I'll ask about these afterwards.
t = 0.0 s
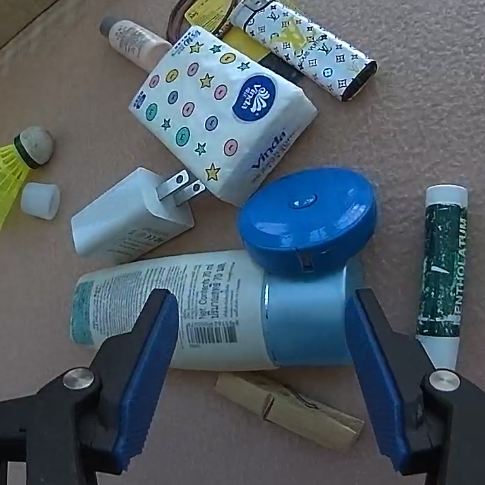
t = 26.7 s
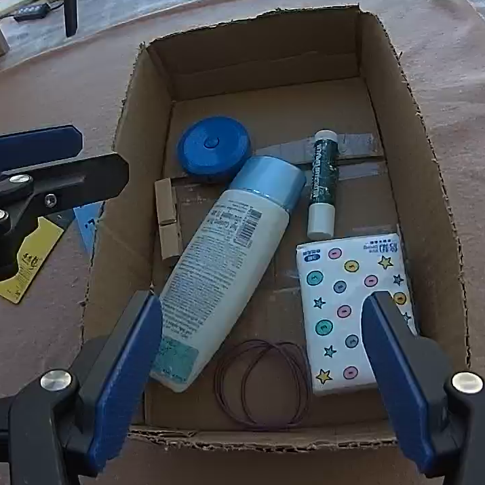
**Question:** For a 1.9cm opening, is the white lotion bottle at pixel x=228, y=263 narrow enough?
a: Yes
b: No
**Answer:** b

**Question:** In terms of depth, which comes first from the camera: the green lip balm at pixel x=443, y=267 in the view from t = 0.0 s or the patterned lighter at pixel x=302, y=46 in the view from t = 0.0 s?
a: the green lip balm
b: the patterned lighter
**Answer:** a

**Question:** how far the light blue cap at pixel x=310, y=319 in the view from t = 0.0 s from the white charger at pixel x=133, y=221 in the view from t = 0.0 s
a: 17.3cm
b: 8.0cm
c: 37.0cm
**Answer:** b

